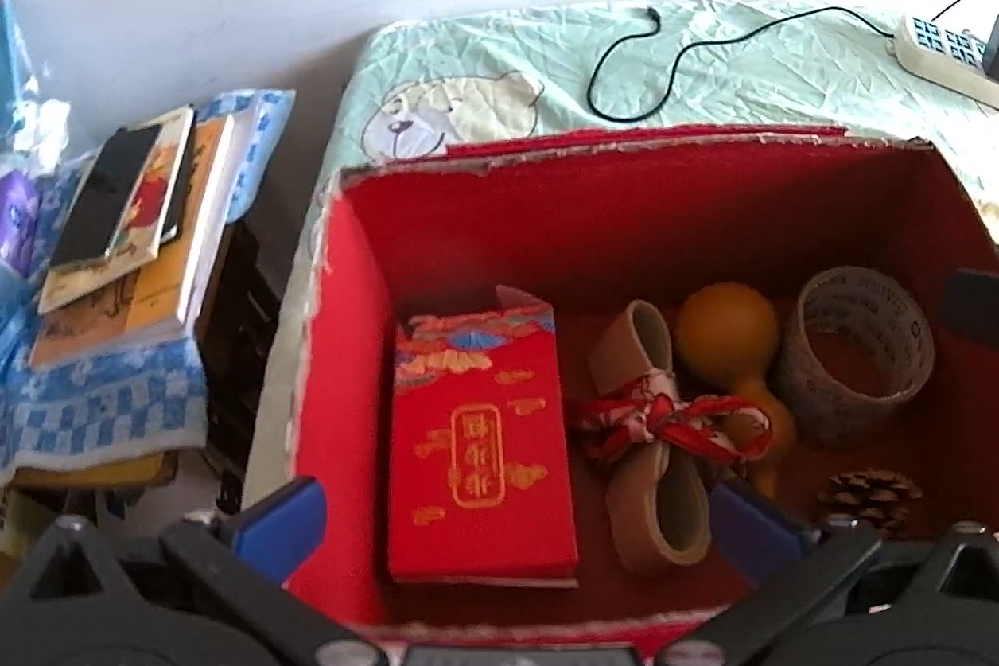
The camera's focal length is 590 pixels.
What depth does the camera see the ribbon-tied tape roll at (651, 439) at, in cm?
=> roughly 25.3 cm
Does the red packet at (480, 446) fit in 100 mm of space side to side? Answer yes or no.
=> yes
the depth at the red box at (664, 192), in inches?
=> roughly 10.4 in
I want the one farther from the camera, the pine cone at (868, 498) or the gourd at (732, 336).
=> the gourd
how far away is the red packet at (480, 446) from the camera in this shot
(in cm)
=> roughly 25.9 cm
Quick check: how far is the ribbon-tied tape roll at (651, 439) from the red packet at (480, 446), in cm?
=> roughly 7.5 cm
